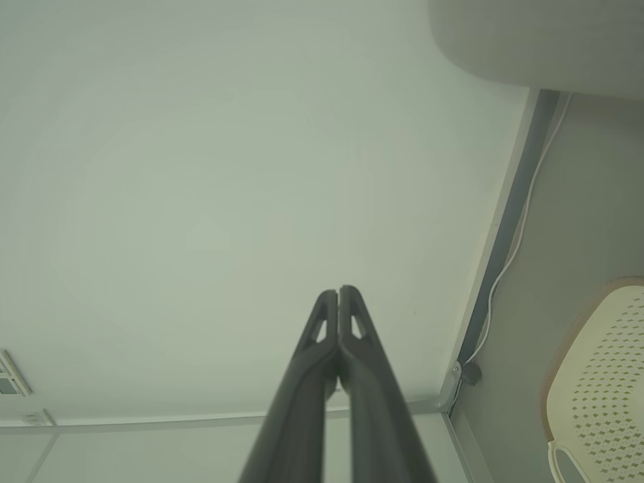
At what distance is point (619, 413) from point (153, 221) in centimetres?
91.4

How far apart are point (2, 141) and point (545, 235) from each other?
43.06 inches

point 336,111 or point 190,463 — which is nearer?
point 336,111

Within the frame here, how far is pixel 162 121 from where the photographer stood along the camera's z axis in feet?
2.11

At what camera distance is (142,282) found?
2.591 ft

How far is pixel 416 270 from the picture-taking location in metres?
0.83

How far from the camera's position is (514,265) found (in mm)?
777

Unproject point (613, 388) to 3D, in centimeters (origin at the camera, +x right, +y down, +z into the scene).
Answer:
(43.9, 22.0, 45.2)

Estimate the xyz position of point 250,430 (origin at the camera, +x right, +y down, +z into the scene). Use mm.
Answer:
(-225, 586, 990)

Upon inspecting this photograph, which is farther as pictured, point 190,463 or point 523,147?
point 190,463

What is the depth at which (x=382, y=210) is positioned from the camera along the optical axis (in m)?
0.76

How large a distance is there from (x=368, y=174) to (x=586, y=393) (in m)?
0.54

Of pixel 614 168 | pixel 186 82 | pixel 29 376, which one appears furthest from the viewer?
pixel 29 376

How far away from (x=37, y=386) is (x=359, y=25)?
1218 mm

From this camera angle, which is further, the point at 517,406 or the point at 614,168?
the point at 517,406

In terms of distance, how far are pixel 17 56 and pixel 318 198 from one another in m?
0.58

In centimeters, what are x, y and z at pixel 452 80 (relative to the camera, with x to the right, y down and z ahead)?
(25.2, -31.2, 65.3)

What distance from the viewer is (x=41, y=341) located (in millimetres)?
844

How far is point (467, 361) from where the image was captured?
967 mm

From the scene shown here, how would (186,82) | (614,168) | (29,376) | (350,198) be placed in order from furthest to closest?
(29,376) → (350,198) → (186,82) → (614,168)

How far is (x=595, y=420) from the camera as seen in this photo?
45.1cm

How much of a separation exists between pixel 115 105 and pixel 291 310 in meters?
0.56

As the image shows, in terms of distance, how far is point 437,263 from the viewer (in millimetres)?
830
